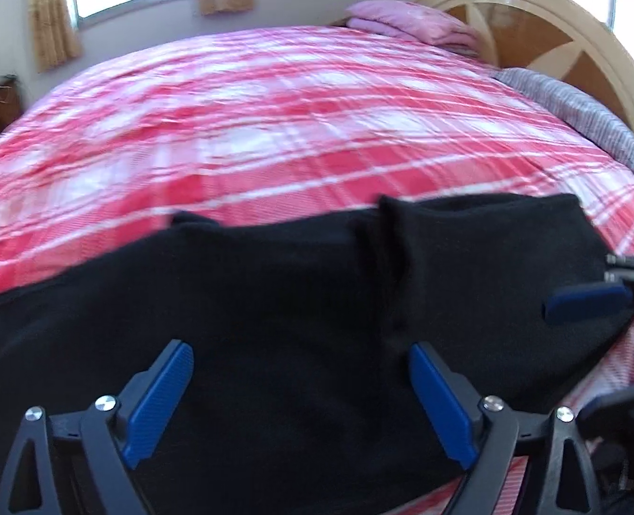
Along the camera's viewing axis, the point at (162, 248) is 13.2cm out.
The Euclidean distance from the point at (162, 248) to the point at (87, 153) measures 23.8cm.
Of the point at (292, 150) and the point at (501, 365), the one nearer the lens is the point at (501, 365).
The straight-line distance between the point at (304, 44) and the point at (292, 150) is 63.4cm.
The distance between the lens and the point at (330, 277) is 13.8cm.
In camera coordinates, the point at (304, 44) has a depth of 63.5cm.
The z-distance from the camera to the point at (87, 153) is 23.5cm.
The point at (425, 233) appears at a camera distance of 14.3cm.
